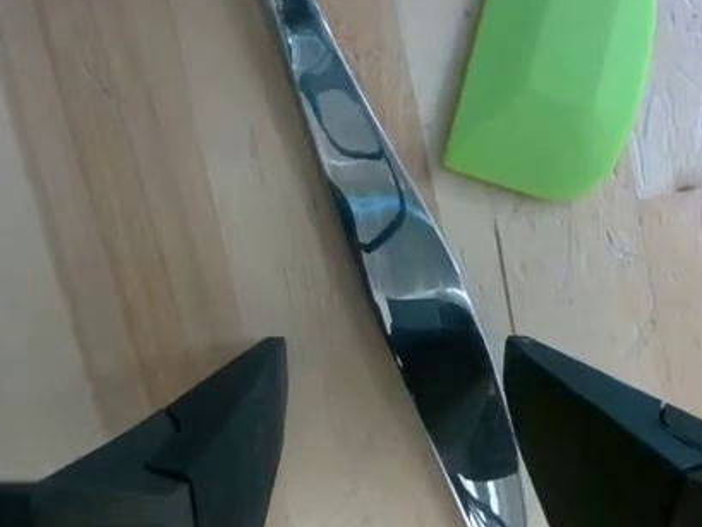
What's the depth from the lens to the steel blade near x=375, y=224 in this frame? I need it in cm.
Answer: about 10.7 centimeters
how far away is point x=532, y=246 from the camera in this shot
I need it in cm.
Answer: about 11.5 centimeters
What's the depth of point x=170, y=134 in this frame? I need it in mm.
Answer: about 102 millimeters
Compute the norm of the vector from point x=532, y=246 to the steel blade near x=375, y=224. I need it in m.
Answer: about 0.034 meters
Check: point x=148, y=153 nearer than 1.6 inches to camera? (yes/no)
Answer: no
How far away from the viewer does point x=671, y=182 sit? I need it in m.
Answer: about 0.120 meters
